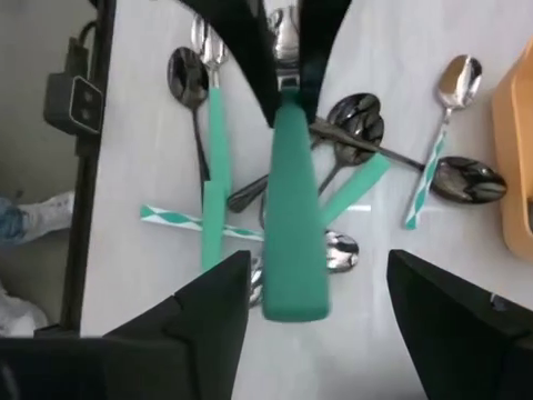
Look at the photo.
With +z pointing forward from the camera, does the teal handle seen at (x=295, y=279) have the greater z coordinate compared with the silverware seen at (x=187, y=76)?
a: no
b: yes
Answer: a
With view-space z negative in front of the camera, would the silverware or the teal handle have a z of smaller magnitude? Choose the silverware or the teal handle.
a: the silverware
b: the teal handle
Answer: b
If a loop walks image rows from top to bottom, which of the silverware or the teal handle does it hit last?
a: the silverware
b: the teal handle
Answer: b
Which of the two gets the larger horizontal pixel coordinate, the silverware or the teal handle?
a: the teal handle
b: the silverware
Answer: a
